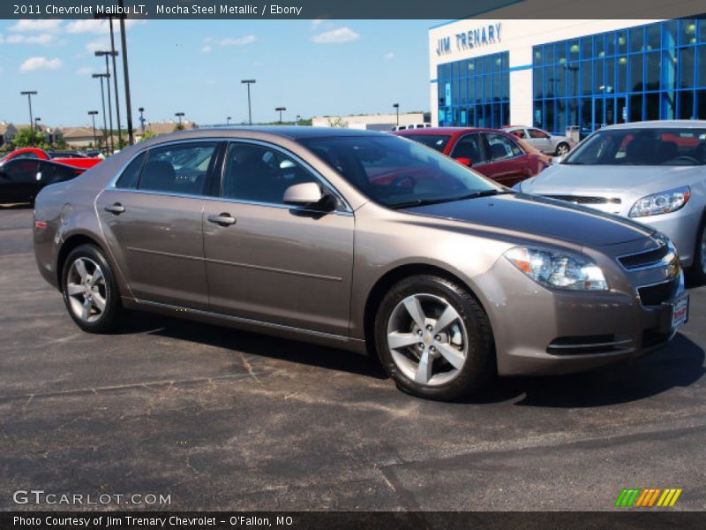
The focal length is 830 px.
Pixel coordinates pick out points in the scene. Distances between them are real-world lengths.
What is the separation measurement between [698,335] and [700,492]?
110 inches

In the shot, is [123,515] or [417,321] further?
[417,321]

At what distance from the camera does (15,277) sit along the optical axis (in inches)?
368

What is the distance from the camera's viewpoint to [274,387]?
4984 mm

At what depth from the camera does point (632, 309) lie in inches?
171

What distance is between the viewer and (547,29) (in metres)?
45.5

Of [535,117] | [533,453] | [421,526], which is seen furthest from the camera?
[535,117]

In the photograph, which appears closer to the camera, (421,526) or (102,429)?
(421,526)

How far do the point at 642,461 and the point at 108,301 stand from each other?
13.1 feet

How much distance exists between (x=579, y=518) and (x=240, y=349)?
3.18 metres

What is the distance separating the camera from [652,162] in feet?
27.8

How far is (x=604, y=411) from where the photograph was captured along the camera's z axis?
175 inches

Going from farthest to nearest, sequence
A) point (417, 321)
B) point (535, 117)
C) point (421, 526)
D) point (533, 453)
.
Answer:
point (535, 117) → point (417, 321) → point (533, 453) → point (421, 526)

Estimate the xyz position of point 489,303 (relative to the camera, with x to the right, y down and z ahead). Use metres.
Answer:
(0.71, 0.20, 4.34)

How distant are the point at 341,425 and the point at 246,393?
2.62 ft

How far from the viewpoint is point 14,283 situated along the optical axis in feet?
29.5

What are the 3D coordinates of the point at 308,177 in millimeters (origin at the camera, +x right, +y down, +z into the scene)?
(-278, -549, 5188)

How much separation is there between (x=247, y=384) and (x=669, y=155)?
5.51m

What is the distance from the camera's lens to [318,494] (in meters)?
3.49

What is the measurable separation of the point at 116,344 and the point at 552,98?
139 ft

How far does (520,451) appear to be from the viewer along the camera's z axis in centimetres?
390

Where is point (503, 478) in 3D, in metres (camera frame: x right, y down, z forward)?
(0.65, 0.92, 3.60)
